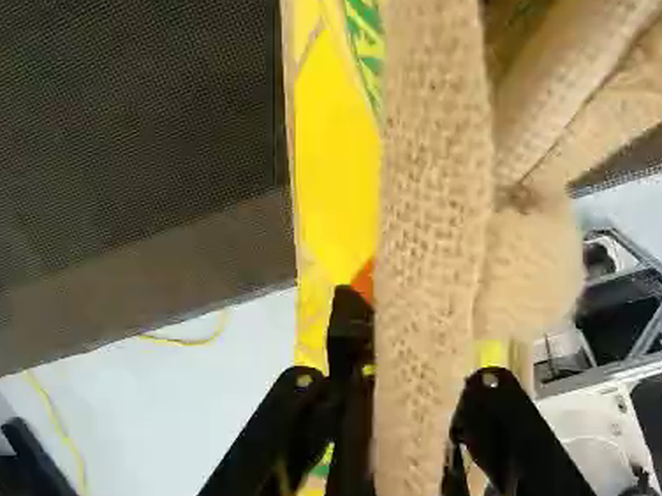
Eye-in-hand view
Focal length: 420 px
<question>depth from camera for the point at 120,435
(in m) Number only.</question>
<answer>1.710</answer>
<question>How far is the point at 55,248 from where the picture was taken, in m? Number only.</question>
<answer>0.591</answer>
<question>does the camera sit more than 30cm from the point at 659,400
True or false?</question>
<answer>true</answer>
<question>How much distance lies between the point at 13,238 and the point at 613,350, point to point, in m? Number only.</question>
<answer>0.933</answer>
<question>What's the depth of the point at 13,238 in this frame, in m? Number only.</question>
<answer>0.600</answer>
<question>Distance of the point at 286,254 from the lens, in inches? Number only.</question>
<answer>20.5</answer>
